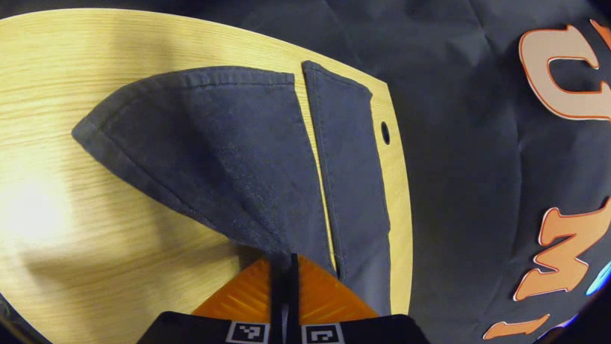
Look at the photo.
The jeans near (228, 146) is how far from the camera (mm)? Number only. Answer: 164
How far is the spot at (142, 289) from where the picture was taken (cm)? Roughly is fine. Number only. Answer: 10
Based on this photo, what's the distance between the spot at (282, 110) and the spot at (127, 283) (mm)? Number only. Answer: 205
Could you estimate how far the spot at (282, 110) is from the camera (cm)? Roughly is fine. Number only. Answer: 22
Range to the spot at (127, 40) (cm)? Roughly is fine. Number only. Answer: 10
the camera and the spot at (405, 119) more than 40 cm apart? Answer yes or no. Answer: Yes
